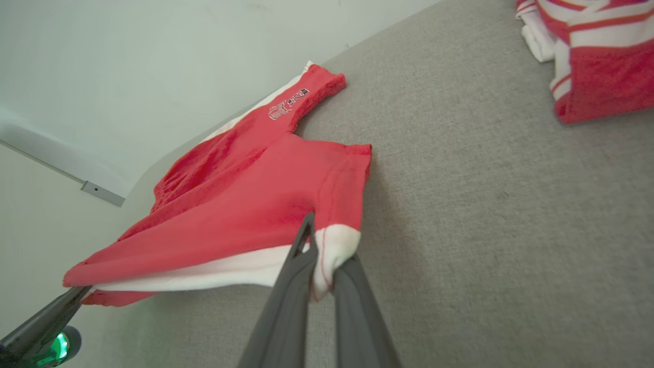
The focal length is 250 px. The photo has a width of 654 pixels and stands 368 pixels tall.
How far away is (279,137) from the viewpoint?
0.275m

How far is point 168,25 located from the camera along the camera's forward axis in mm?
543

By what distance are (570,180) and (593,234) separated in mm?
30

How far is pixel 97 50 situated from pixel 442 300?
33.59 inches

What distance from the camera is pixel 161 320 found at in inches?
10.61

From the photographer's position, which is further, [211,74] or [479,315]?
[211,74]

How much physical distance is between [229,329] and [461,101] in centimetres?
26.0

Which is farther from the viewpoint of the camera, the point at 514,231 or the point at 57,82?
the point at 57,82

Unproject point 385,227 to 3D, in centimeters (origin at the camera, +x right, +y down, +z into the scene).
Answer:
(4.0, 3.0, 17.3)

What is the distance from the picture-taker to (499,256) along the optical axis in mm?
133

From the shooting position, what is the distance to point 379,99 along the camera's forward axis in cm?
24.2

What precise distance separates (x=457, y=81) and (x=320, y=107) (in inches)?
5.60

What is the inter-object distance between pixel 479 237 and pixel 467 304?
0.037 m

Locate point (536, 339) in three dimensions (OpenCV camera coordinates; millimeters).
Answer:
(97, 72, 112)

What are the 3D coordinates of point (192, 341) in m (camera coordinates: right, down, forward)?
(-0.122, 0.144, 0.226)

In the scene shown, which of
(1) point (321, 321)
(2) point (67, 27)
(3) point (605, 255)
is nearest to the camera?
(3) point (605, 255)

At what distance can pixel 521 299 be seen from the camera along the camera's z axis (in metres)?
0.121

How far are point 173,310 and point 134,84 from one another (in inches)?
25.82

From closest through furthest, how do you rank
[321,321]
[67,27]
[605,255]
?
[605,255], [321,321], [67,27]

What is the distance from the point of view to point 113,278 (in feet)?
0.615

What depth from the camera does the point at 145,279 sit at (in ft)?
0.604

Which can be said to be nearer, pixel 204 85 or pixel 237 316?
pixel 237 316

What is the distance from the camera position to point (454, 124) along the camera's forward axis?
18.4 cm
